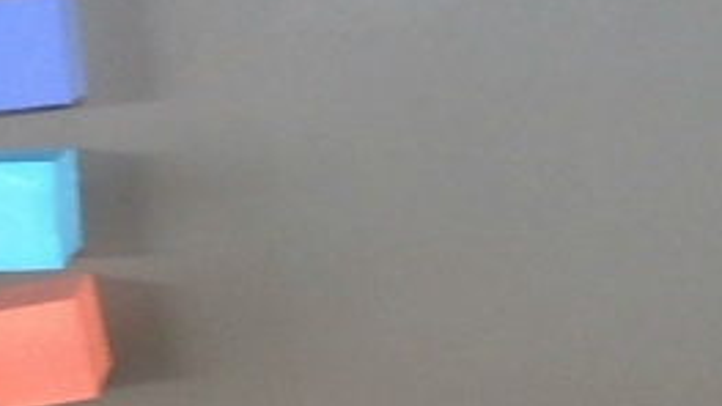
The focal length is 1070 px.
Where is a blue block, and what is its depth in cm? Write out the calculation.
Pixel: (12, 212)
Endpoints: (12, 155), (20, 273)
Size in the image = sqrt((20 - 12)**2 + (273 - 155)**2) = 118 px
Actual size ~ 6.5 cm
Distance = focal length * actual size / size in the image = 1070 * 6.5 / 118 = 58.9 cm
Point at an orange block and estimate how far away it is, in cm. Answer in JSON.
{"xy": [39, 341], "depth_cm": 60.6}
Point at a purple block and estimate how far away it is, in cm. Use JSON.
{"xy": [12, 53], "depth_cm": 56.5}
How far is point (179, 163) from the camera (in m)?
0.64
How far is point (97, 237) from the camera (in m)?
0.65
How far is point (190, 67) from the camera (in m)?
0.63
